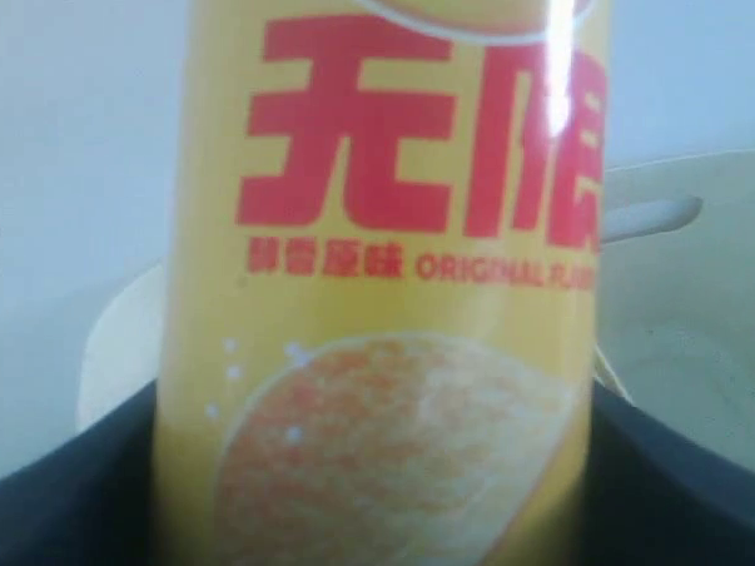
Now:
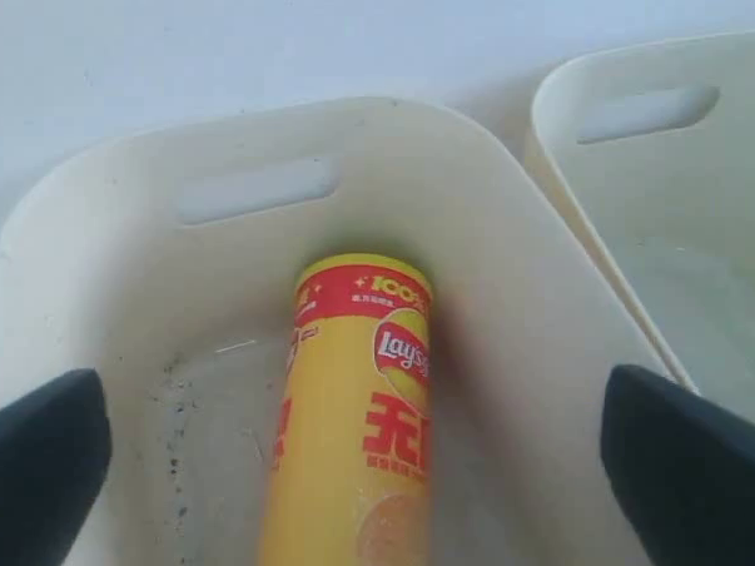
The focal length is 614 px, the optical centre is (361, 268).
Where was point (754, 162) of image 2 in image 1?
[745, 256]
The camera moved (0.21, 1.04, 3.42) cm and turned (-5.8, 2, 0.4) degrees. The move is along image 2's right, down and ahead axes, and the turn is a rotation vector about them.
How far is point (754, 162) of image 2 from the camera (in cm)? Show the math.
In image 1: (745, 256)
Lens distortion: small
With the camera's turn undone = (745, 256) rotated by (5.8, -2, -0.4) degrees = (718, 192)
Parallax in x = 718 - 754 = -36 px
Pixels from centre = 718 - 361 = 357 px
Depth = (focal length * move right - pixels from centre * move ahead) / parallax = (614 * 0.21 - 357 * 3.42) / (-36) = (128.94 - 1220.94) / (-36) = -1092 / (-36) = 30.3 cm
